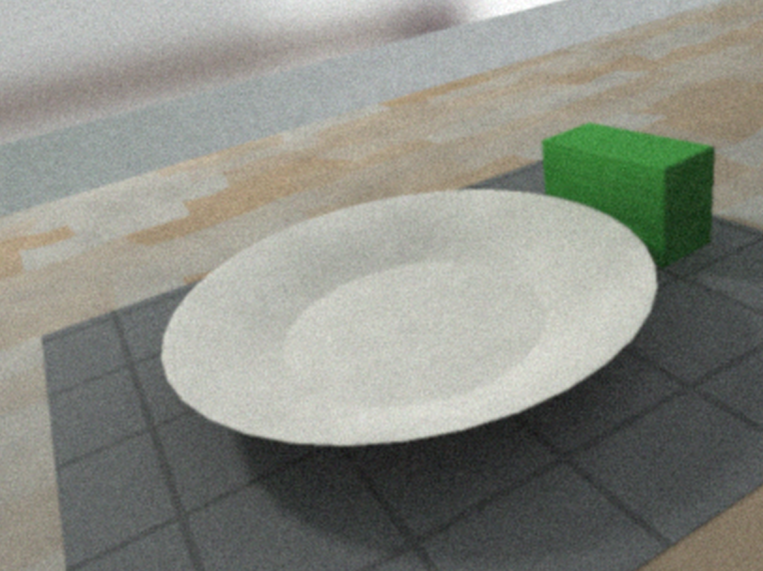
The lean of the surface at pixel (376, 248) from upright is 64 degrees.
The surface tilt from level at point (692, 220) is 90 degrees.
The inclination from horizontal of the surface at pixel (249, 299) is 30 degrees.
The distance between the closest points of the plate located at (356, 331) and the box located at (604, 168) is 0.9 cm.
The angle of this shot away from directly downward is 63 degrees.
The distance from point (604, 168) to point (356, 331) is 13.3 cm.
